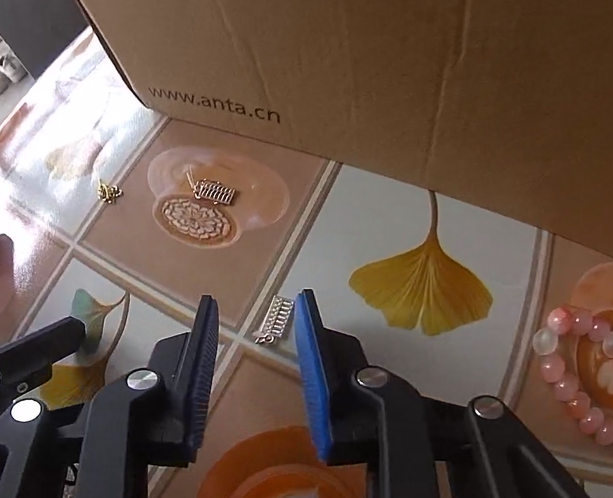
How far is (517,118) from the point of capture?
3.94 inches

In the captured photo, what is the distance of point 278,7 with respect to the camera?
10.0cm

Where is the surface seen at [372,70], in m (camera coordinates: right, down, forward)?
(0.022, -0.054, 0.110)

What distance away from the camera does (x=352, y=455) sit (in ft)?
0.24

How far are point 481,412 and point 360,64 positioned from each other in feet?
0.33

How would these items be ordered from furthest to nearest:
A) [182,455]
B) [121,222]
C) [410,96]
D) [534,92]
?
[121,222] > [410,96] > [534,92] > [182,455]

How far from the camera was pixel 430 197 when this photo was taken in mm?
153

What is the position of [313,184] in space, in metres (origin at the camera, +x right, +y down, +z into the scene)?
(0.003, -0.027, 0.162)

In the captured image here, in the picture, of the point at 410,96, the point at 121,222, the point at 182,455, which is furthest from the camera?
the point at 121,222

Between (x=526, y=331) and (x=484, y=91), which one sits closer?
(x=484, y=91)

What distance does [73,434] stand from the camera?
6.1 cm

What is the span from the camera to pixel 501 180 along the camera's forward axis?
0.13 m

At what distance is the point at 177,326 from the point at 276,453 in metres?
0.06

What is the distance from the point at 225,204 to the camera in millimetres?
163

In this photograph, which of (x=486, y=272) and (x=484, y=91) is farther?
(x=486, y=272)

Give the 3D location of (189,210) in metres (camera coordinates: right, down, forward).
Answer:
(-0.051, -0.017, 0.165)

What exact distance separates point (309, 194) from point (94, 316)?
105 millimetres

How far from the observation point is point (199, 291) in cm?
14.7

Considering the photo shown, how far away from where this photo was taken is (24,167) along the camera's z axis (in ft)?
0.64

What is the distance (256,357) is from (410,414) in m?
0.07

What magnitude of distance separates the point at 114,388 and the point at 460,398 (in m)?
0.11

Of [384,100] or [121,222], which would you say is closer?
[384,100]

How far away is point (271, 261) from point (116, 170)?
3.96 inches
